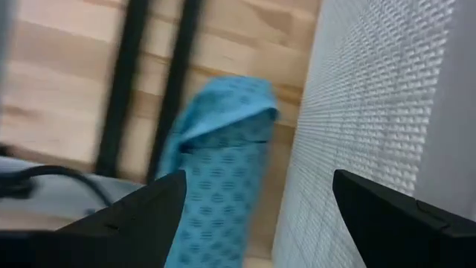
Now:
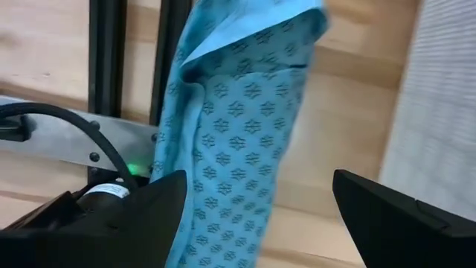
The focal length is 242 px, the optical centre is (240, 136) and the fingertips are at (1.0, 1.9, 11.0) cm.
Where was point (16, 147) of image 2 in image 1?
[21, 203]
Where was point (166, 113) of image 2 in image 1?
[160, 174]
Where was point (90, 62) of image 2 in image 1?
[98, 134]
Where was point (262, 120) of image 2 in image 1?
[236, 181]
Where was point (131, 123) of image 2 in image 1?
[127, 183]
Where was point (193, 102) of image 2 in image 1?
[182, 166]
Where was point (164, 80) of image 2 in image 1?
[158, 148]
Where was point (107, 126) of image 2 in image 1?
[105, 185]
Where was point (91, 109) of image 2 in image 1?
[93, 171]
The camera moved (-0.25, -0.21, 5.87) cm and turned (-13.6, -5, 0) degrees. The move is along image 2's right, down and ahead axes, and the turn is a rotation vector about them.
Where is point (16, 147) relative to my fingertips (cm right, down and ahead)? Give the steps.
In image 1: (21, 203)
Lens distortion: small
Corrected for the turn = (21, 203) rotated by (13.6, 5, 0) degrees = (63, 141)
Disparity in x = 63 − 16 = 47 px
Pixels from centre = 63 − 240 = -177 px
Depth = (focal length × move right − pixels from centre × move ahead) / disparity = (242 × (-0.25) − (-177) × 5.87) / 47 = (-60.5 − (-1038.99)) / 47 = 978.49 / 47 = 20.8 cm
Right of the camera ≈ -19.5 cm
Down from the camera ≈ 0.9 cm
From the fingertips = (right, down, depth) − fingertips = (-19.5, 0.9, 20.8) − (1.0, 1.9, 11.0) = (-20.5, -1.0, 9.8) cm
Between the fingers? no
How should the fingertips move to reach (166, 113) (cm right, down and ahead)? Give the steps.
In image 1: (160, 174)
Lens distortion: small
Corrected for the turn = (160, 174) rotated by (13.6, 5, 0) degrees = (183, 116)
Disparity in x = 183 − 166 = 17 px
Pixels from centre = 183 − 240 = -57 px
Depth = (focal length × move right − pixels from centre × move ahead) / disparity = (242 × (-0.25) − (-57) × 5.87) / 17 = (-60.5 − (-334.59)) / 17 = 274.09 / 17 = 16.1 cm
Right of the camera = (x − centre x) × depth / focal length = (166 − 240) × 16.1 / 242 = -4.9 cm
Down from the camera = (y − centre y) × depth / focal length = (113 − 136) × 16.1 / 242 = -1.5 cm
From the fingertips = (right, down, depth) − fingertips = (-4.9, -1.5, 16.1) − (1.0, 1.9, 11.0) = (-5.9, -3.4, 5.1) cm
Between the fingers? no
